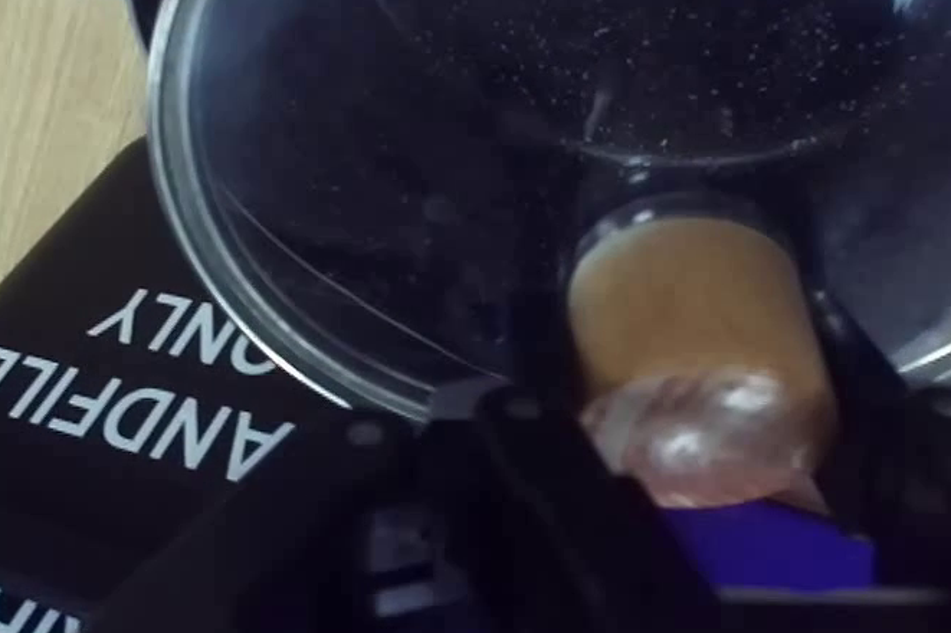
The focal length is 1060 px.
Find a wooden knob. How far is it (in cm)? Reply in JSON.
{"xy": [711, 410], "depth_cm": 14.7}
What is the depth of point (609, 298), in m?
0.163
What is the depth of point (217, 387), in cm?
28.2
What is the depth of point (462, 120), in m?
0.183
